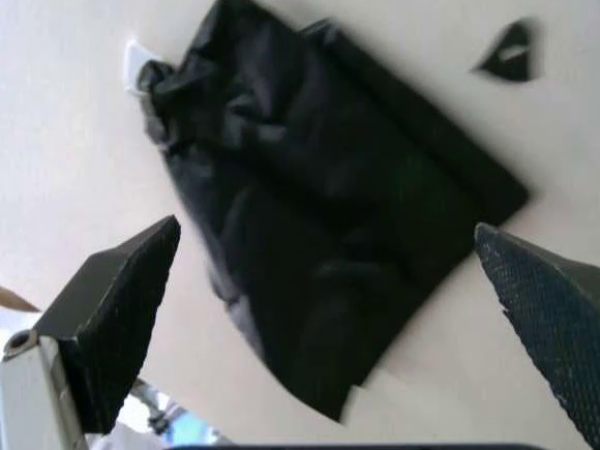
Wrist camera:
1. How far is the point at (155, 8) from me, looking through this camera, in cm?
approximately 36.4 cm
2. I want to know how far the point at (425, 320) is from the camera. Report lengths in cm.
approximately 46.8 cm
3. i need the depth for the point at (553, 244)
Report lengths in cm.
approximately 37.8 cm
4. When you look at this picture and think about how far things are from the camera, which would you say is nearer, the point at (252, 399) or the point at (214, 97)?
the point at (214, 97)
5. Which sits further from the lens, the point at (31, 112) or the point at (211, 366)?
the point at (211, 366)
6. Find the distance between the point at (252, 399) and the point at (214, 97). Report lengths in cm.
approximately 47.4 cm
7. What's the distance between the point at (425, 320) and the point at (553, 244), in cm?
approximately 16.2 cm
